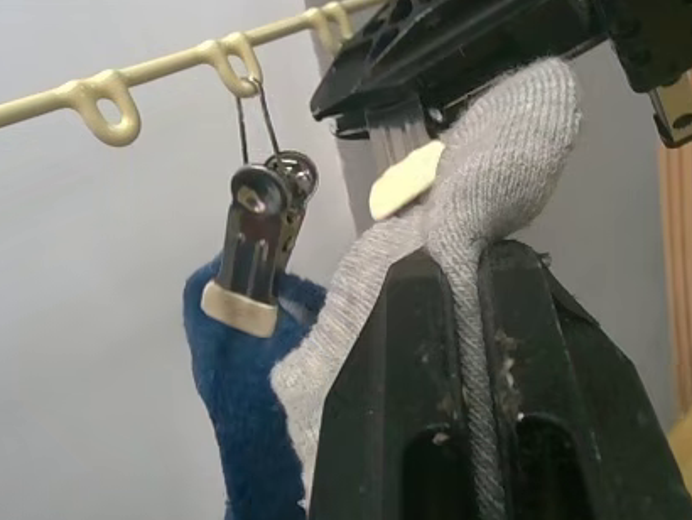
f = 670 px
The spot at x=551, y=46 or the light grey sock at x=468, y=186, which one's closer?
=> The light grey sock at x=468, y=186.
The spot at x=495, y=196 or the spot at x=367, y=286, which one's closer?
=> The spot at x=495, y=196.
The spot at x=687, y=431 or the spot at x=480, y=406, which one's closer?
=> The spot at x=480, y=406.
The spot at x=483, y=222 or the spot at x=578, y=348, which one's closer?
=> The spot at x=578, y=348.
